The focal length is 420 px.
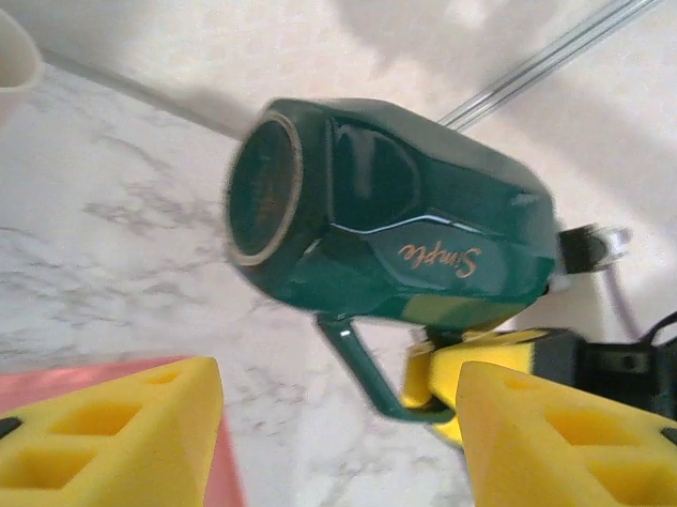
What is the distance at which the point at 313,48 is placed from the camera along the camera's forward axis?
0.560 meters

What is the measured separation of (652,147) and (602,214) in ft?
0.411

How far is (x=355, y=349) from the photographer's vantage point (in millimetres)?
133

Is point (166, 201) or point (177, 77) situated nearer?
point (166, 201)

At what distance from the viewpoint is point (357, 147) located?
10.9cm

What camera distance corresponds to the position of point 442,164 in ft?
0.396

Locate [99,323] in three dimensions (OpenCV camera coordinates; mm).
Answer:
(-194, 57, 337)

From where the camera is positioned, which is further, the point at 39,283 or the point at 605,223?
the point at 605,223

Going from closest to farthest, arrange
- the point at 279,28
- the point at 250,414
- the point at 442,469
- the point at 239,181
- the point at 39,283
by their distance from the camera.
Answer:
1. the point at 239,181
2. the point at 39,283
3. the point at 250,414
4. the point at 279,28
5. the point at 442,469

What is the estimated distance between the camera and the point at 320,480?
44.2 cm

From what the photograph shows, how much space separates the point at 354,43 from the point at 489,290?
531mm

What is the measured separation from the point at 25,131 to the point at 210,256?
202mm

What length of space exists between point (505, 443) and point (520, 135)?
81.2 centimetres

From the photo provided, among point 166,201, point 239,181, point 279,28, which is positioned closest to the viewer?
point 239,181

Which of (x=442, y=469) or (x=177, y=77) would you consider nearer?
(x=177, y=77)

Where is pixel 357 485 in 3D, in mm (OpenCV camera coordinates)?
(22, 268, 484)

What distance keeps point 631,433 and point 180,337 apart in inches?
15.08

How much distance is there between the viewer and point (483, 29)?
64.0cm

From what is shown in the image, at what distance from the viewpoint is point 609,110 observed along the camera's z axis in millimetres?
699

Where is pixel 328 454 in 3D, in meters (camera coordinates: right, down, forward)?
(-0.011, 0.226, 0.471)

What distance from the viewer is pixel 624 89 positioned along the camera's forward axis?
68.9 cm

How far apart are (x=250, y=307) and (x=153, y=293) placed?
0.393ft

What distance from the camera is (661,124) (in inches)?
25.87
